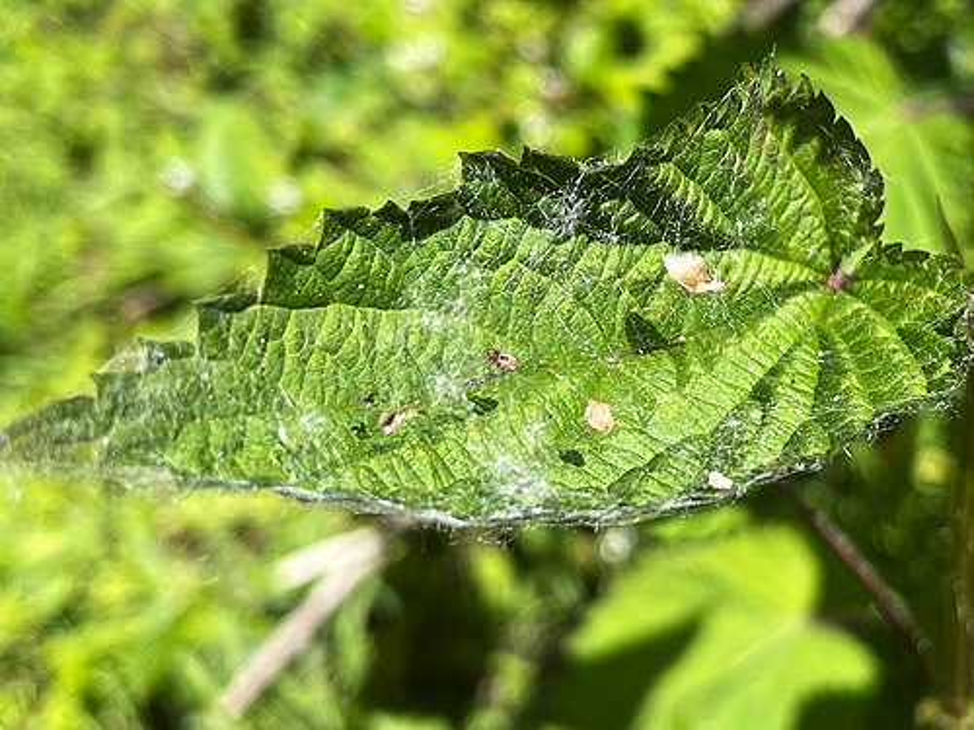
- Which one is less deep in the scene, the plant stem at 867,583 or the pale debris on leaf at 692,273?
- the pale debris on leaf
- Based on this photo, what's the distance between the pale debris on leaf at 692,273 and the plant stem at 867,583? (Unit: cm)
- 5.2 centimeters
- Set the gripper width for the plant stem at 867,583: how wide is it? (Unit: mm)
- 2 millimeters
